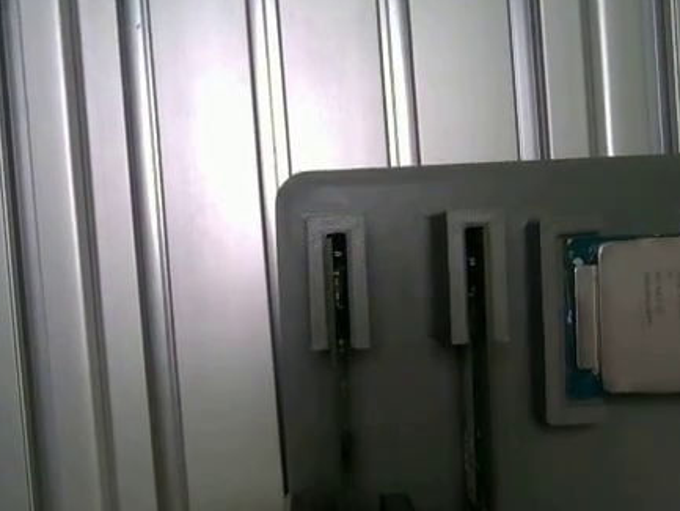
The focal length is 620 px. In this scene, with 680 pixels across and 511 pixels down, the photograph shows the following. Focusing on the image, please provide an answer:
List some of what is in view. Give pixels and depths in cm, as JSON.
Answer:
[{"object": "processor chip", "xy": [666, 310], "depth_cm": 17.2}]

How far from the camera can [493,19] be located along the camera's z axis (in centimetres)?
19.3

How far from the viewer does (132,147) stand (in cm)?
18.9

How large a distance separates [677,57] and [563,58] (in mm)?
35

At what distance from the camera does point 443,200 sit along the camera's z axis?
0.184 m

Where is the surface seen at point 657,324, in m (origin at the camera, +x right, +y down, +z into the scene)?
(0.086, 0.019, 0.172)

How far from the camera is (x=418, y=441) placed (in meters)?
0.181

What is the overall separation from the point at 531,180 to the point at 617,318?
4.6 cm

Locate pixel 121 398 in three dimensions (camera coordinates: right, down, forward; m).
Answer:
(-0.068, 0.045, 0.187)

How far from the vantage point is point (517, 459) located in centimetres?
18.3

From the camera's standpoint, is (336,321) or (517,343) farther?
(517,343)

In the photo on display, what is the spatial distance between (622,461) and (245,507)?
114 mm

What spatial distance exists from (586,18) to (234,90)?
0.110 metres

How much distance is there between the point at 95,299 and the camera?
7.40 inches

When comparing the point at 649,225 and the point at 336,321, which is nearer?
the point at 336,321

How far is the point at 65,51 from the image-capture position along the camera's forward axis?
187mm

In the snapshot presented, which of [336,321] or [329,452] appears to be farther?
[329,452]

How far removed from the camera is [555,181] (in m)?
0.186
